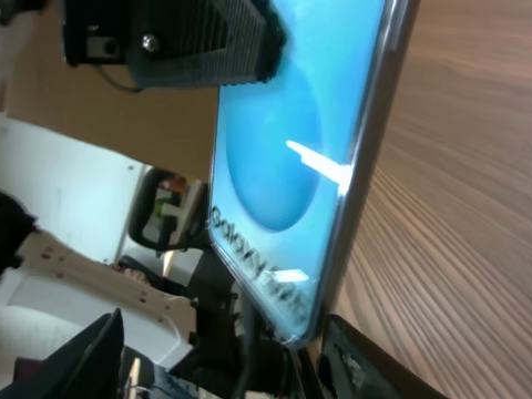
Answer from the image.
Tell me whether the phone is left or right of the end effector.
right
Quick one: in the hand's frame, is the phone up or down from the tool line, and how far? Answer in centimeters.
up by 5.2 centimetres
